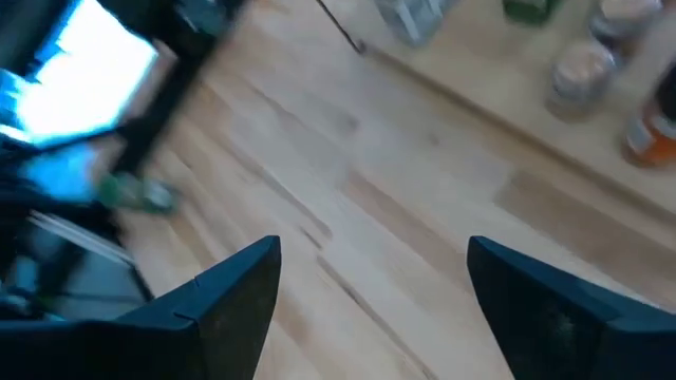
**how far away is the spice jar at (583, 72) from the camera in this shot
Round it.**
9 inches.

